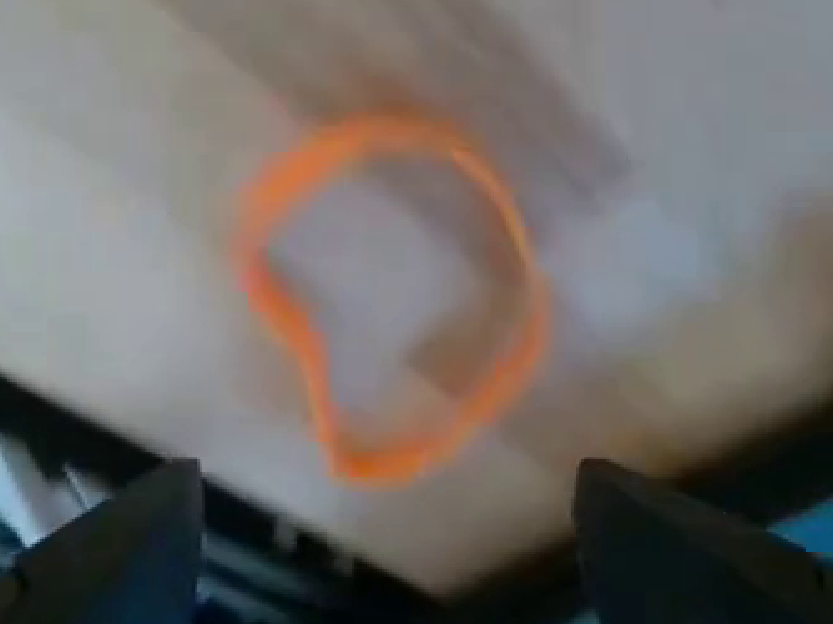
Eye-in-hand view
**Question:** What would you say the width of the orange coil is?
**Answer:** Approximately 0.041 m.

